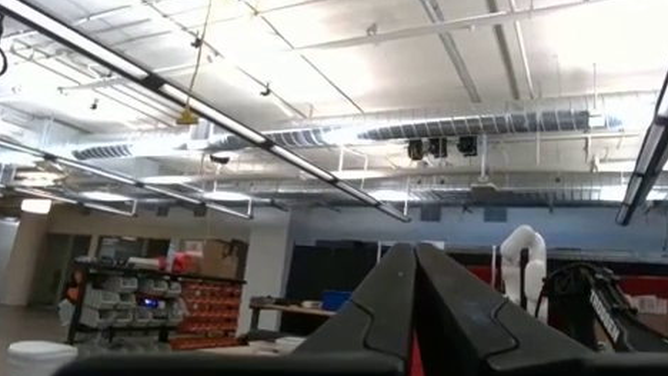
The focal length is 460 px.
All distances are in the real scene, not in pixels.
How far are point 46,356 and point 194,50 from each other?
2670 millimetres

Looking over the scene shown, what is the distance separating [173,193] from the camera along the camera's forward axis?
6327 mm

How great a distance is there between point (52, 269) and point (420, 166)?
187.34 inches

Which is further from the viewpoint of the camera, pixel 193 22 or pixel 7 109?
pixel 7 109

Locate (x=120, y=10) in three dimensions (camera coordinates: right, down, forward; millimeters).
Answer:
(-1666, -1393, 3781)

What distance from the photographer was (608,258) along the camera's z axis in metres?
5.121

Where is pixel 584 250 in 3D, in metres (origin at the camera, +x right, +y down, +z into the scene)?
(3.047, 0.766, 5.336)

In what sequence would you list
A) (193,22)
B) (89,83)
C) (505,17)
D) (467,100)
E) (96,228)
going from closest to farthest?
1. (505,17)
2. (193,22)
3. (467,100)
4. (89,83)
5. (96,228)

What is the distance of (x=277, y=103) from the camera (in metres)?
4.988

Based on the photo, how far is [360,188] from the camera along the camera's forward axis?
5991 mm

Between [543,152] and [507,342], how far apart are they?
5511mm

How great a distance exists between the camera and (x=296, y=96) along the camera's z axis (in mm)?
4819

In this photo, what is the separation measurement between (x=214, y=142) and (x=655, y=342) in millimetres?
5422

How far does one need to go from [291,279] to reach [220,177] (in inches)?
64.11

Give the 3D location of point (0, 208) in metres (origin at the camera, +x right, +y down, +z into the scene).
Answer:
(-4.189, 0.253, 6.217)

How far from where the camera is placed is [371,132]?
15.744 feet

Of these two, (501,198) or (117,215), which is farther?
(117,215)

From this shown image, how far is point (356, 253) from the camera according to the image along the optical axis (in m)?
5.715

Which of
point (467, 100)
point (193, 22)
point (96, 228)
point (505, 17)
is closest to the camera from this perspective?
point (505, 17)

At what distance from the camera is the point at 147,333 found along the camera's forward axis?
4442 mm

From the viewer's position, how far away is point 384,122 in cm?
469.7

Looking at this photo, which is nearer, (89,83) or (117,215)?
(89,83)

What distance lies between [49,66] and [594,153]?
5.718m
